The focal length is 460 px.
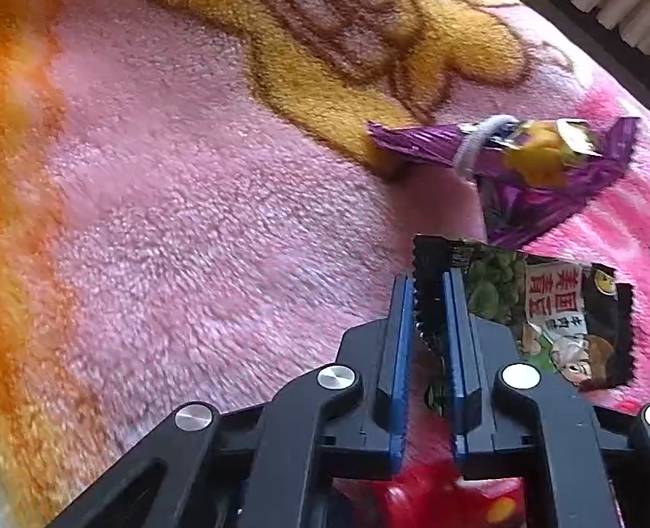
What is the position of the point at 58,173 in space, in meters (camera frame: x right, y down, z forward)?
(-0.076, -0.021, 0.111)

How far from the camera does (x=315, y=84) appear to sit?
152mm

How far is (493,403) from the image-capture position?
0.076m

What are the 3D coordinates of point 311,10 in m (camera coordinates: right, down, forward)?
(-0.008, -0.092, 0.150)

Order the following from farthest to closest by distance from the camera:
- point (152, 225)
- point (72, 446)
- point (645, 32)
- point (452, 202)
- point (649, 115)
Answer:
point (645, 32) → point (649, 115) → point (452, 202) → point (152, 225) → point (72, 446)

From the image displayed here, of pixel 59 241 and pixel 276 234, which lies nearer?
pixel 59 241

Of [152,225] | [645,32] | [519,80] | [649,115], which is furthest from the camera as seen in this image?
[645,32]

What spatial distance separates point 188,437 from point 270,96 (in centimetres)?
11.1

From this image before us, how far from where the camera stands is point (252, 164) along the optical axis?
0.133 m

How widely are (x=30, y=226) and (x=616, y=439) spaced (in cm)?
13.8

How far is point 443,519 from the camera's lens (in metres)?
0.089

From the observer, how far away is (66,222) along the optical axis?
107 millimetres

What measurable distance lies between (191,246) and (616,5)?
49.66 inches

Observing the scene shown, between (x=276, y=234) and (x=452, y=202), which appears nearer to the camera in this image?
(x=276, y=234)

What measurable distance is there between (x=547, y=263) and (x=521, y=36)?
0.126 metres

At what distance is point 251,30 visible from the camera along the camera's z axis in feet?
0.470

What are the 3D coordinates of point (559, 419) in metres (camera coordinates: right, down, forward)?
(0.036, 0.027, 0.064)

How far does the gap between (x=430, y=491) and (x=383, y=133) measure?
10.8cm

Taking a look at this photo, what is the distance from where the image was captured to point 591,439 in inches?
2.31

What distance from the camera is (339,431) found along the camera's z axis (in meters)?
0.074

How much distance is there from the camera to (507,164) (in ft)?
0.383

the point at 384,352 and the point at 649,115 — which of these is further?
the point at 649,115

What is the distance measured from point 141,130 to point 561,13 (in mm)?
1359
